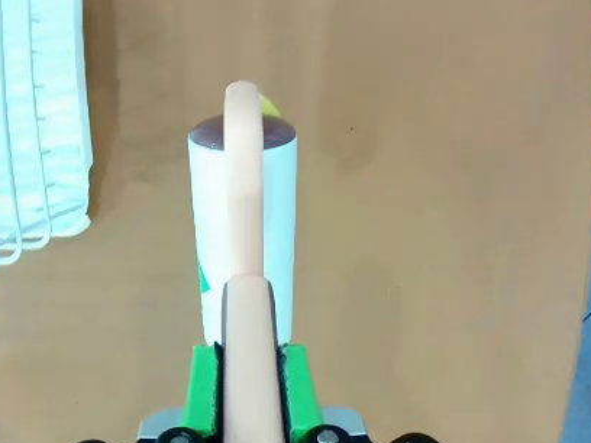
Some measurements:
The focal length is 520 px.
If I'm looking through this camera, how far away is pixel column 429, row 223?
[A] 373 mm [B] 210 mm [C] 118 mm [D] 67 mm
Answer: A
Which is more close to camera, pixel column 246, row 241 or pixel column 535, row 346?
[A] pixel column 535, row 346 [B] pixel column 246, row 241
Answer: B
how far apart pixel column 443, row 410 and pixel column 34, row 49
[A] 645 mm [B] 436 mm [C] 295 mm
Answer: B
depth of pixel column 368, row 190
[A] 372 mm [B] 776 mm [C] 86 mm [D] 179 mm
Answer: A
